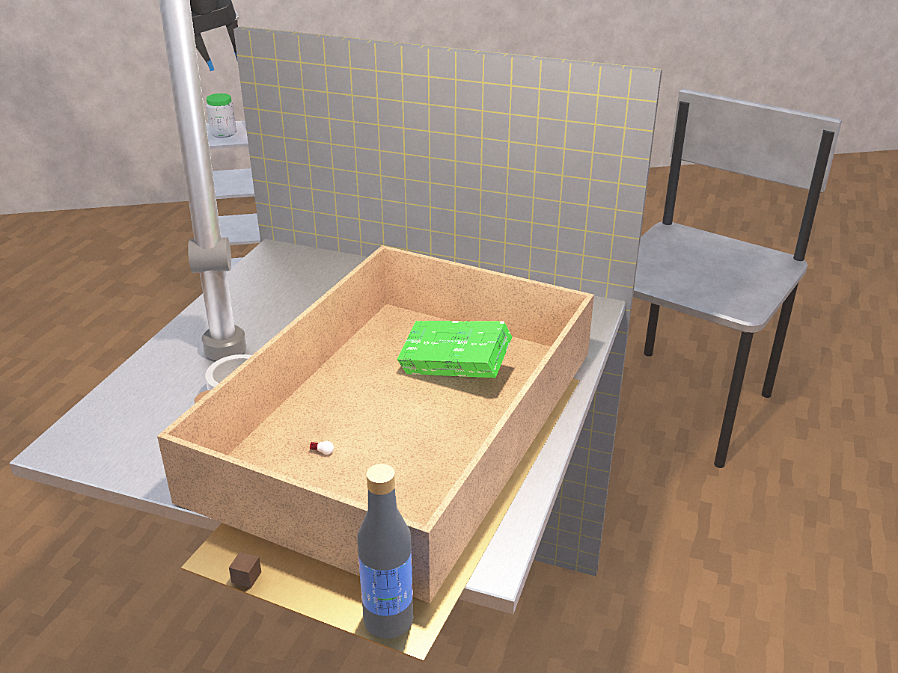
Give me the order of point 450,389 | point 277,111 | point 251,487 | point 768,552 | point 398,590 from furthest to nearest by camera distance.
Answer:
point 768,552
point 277,111
point 450,389
point 251,487
point 398,590

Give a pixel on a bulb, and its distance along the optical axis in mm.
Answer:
(322, 447), 1333 mm

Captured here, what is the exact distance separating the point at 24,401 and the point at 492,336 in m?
1.829

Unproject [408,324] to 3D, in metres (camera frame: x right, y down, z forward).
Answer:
(-0.073, -0.022, 1.644)

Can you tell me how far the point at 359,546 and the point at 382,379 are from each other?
0.516 meters

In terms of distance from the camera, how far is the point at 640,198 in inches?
63.19

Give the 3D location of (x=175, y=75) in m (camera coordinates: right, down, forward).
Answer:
(-0.399, -0.381, 1.332)

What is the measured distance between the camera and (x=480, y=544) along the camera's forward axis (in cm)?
119.8

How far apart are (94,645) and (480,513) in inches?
46.45

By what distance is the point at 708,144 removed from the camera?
2.465 m

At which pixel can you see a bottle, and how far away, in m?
(385, 558), 1.000 m

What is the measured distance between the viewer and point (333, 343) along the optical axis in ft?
5.094

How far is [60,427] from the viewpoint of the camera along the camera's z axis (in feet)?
4.612

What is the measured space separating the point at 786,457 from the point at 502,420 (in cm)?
153.1

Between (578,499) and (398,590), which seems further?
(578,499)

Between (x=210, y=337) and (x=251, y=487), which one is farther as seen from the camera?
(x=210, y=337)

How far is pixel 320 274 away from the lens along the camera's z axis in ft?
5.935

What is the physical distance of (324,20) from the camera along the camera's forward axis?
3.558 m

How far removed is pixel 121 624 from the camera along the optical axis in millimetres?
2012
